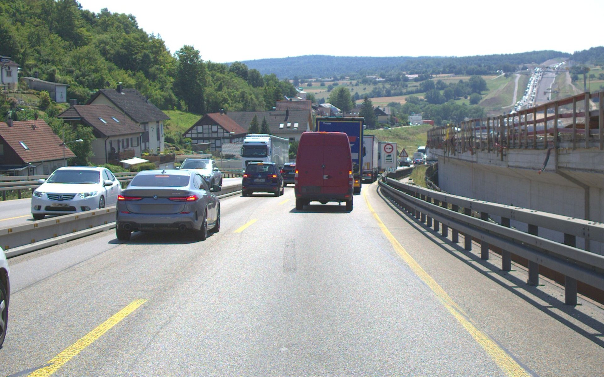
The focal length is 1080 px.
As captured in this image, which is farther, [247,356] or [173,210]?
[173,210]

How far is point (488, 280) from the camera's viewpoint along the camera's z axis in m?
14.8

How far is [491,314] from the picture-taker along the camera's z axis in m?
11.4

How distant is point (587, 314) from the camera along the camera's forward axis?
37.9 feet

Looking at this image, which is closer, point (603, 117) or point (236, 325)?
point (236, 325)

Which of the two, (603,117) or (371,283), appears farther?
(603,117)

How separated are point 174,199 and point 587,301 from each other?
33.6 ft

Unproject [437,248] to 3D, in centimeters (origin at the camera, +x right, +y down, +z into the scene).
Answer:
(263, 121, 2057)

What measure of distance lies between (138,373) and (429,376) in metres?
2.14

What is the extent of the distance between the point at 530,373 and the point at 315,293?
16.5 feet

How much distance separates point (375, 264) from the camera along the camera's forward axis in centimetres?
1685

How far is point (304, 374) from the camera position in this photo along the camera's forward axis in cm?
798

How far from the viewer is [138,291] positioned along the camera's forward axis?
1297 centimetres

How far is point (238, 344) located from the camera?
9.25 meters

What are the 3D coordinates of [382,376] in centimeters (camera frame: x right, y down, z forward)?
(61, 141, 799)

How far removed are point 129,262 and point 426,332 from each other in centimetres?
756

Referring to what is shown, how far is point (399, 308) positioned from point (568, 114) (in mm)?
26657

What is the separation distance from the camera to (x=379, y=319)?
1081cm

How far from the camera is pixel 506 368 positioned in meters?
8.36

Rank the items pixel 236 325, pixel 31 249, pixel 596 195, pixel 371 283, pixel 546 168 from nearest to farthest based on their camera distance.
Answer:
pixel 236 325 < pixel 371 283 < pixel 31 249 < pixel 596 195 < pixel 546 168

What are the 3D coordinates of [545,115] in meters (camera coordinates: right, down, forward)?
(9.28, -2.62, 40.82)

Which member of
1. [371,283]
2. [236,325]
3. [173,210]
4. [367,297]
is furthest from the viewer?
[173,210]

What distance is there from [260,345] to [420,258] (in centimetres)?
922
